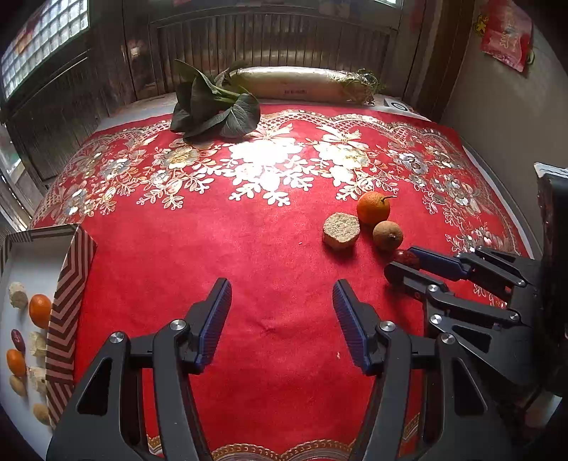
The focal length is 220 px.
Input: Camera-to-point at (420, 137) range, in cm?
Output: 32.8 centimeters.
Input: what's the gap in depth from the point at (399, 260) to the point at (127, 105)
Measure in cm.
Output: 24.8 centimeters.
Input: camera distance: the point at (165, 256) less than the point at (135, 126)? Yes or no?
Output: Yes.
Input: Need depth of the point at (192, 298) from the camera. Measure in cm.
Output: 15.0 centimeters.
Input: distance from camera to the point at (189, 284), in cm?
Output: 15.6 centimeters.
